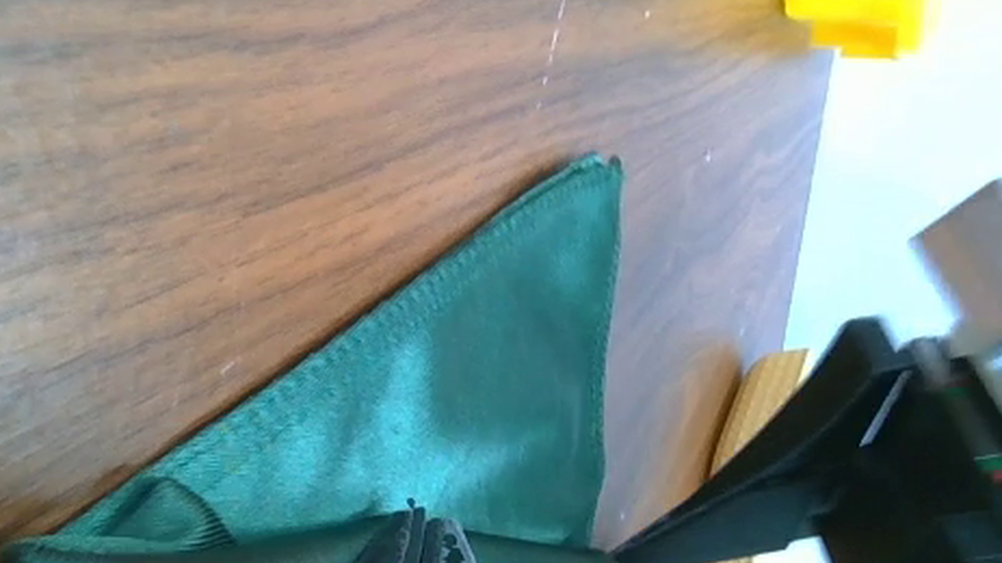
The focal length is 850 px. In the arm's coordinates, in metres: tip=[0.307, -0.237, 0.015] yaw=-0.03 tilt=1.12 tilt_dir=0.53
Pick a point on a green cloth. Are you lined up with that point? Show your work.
Green cloth: at (453, 403)
Where the gripper would land if lowered straight down: (376, 519)
Offset right in the image ≈ 0.025 m
Offset up in the image ≈ 0.015 m
Image right, in the arm's axes = (cos(yaw), sin(yaw)) = (cos(-0.03), sin(-0.03)) = (1.000, -0.030)
Image up, in the arm's axes = (-sin(yaw), cos(yaw)) = (0.030, 1.000)
Move = offset right · image right + offset up · image up = 0.025 · (1.000, -0.030) + 0.015 · (0.030, 1.000) = (0.025, 0.014) m
Goal = tip + move = (0.307, -0.237) + (0.025, 0.014) = (0.332, -0.223) m
Distance to move = √(0.025² + 0.014²) = 0.029 m
Lined up (within 0.02 m)? 0.029 ≥ 0.02, so no
